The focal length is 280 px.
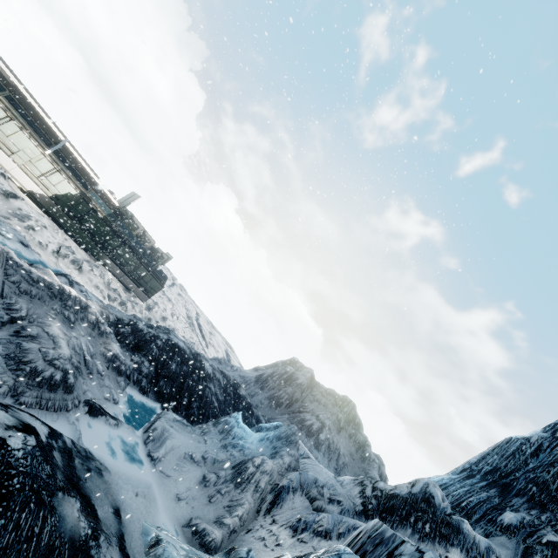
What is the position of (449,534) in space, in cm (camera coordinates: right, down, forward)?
(708, 1063, 1159)

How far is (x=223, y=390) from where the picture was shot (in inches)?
942

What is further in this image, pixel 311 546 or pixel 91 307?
pixel 91 307

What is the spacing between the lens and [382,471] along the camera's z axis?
3625cm

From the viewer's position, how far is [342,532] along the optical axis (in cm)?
937

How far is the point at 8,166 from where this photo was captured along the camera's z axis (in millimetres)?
19094

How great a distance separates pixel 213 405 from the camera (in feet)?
67.1

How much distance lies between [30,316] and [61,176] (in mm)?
17001

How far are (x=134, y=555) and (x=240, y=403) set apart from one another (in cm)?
1956

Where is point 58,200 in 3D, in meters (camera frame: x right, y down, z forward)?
(-16.88, -5.98, 21.39)

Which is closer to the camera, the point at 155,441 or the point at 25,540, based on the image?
the point at 25,540

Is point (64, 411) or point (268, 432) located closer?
point (64, 411)

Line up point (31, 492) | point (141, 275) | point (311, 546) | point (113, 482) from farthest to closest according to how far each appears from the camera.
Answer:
point (141, 275), point (311, 546), point (113, 482), point (31, 492)

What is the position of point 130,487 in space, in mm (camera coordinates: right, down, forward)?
(-4387, 6163, 8234)

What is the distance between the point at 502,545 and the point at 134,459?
16.2 meters

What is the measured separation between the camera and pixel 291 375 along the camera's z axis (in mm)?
37156

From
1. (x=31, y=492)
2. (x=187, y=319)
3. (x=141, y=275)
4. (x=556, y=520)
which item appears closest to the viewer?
(x=31, y=492)

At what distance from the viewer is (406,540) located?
6402mm

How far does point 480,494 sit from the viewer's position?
15203 millimetres

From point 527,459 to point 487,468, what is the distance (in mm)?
2184

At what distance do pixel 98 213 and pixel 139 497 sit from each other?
2232 centimetres

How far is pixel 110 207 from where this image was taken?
25.5 metres

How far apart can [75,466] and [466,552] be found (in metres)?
15.0
